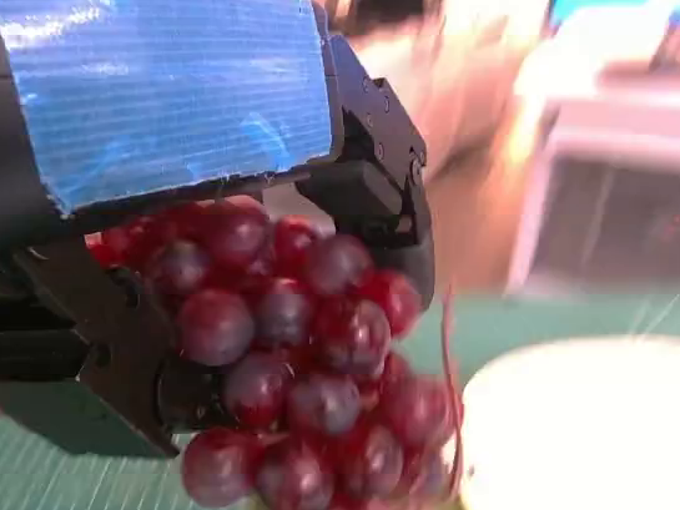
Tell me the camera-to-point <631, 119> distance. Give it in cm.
around 112.5 cm

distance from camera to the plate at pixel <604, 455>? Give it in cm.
around 30.7 cm

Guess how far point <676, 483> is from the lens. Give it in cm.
around 29.0 cm

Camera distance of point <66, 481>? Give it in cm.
around 28.7 cm

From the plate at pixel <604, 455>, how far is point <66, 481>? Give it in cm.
around 33.1 cm

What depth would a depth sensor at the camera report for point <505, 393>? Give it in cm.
around 30.2 cm

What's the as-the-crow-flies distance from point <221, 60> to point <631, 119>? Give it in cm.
around 129.4 cm

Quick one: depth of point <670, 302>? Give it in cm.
around 45.3 cm

